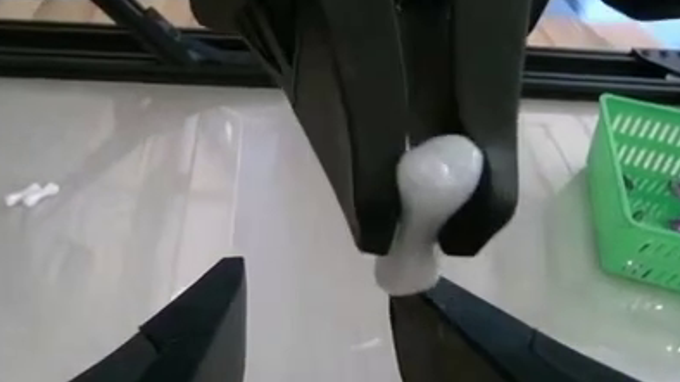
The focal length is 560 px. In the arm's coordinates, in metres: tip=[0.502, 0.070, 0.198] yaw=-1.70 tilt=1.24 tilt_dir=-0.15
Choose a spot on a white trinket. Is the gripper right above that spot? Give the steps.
White trinket: at (423, 208)
Spot straight below the gripper: (332, 289)
Error right in the picture ~ 0.003 m
Error up in the picture ~ -0.026 m, after correcting for the viewing angle (in raw pixels, the point is above the landing spot)
Picture right, in the arm's axes = (cos(yaw), sin(yaw)) = (cos(-1.70), sin(-1.70)) = (-0.129, -0.992)
Picture up, in the arm's axes = (-sin(yaw), cos(yaw)) = (0.992, -0.129)
Move = error right * picture right + error up * picture up = 0.003 * (-0.129, -0.992) + (-0.026) * (0.992, -0.129) = (-0.026, 0.000) m
Goal = tip + move = (0.502, 0.070) + (-0.026, 0.000) = (0.476, 0.070) m
Length of the move = sqrt((-0.026)**2 + 0.000**2) = 0.026 m
Lined up (within 0.02 m)? 0.026 >= 0.02, so no
